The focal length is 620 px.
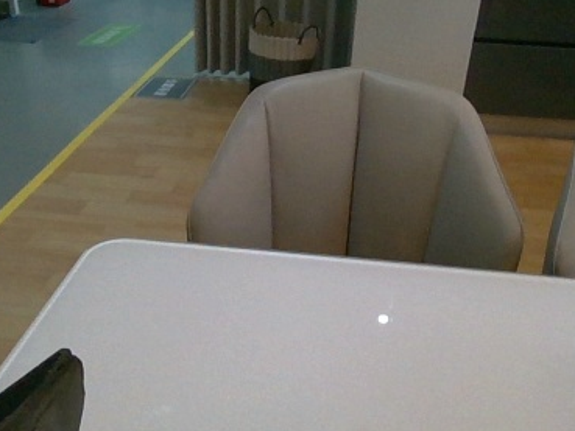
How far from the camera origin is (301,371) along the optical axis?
62.9cm

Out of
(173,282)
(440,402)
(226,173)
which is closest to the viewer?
(440,402)

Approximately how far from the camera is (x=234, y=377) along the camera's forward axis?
0.619m

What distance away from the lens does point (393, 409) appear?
0.581 metres

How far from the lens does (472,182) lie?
2.902 ft

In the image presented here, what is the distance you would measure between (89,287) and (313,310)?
0.905 ft

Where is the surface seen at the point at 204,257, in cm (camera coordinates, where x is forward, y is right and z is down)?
(82.8, -11.0, 5.7)

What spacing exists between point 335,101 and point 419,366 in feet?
1.409

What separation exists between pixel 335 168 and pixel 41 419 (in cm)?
87.0

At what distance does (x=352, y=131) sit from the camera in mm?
933

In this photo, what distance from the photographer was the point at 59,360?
92 millimetres

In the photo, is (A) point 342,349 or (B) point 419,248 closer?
(A) point 342,349

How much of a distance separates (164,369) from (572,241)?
569mm

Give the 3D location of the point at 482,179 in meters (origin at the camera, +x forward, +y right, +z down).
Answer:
(0.879, 0.273, -0.050)

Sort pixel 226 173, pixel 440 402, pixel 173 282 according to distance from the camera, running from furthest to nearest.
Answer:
1. pixel 226 173
2. pixel 173 282
3. pixel 440 402

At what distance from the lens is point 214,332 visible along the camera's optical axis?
0.683m

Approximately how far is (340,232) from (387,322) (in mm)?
284

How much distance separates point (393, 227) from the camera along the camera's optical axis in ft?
3.116

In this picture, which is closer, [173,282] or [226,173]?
[173,282]

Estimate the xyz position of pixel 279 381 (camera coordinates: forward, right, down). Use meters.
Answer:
(0.614, -0.008, 0.166)

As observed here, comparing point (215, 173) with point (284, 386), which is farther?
point (215, 173)

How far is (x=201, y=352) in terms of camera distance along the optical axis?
25.60 inches

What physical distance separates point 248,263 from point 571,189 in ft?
1.525
